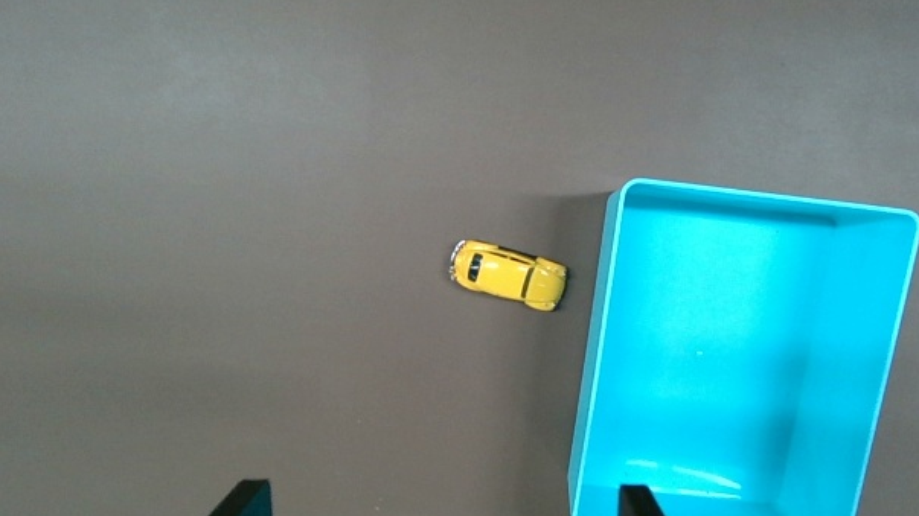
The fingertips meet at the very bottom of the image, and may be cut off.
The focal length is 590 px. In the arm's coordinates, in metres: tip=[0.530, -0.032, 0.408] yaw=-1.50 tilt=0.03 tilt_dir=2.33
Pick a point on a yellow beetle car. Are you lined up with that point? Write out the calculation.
Yellow beetle car: pixel (497, 271)
Spot straight below the gripper: (483, 290)
Gap right in the picture ≈ 0.013 m
Gap up in the picture ≈ 0.019 m
Picture right, in the arm's axes = (cos(yaw), sin(yaw)) = (cos(-1.50), sin(-1.50)) = (0.071, -0.997)
Picture up, in the arm's axes = (-sin(yaw), cos(yaw)) = (0.997, 0.071)
Move = gap right * picture right + gap up * picture up = 0.013 * (0.071, -0.997) + 0.019 * (0.997, 0.071) = (0.020, -0.012) m
Goal = tip + move = (0.530, -0.032) + (0.020, -0.012) = (0.550, -0.044) m
Distance to move = sqrt(0.020^2 + (-0.012)^2) = 0.023 m
Lined up (within 0.02 m)? 0.023 >= 0.02, so no
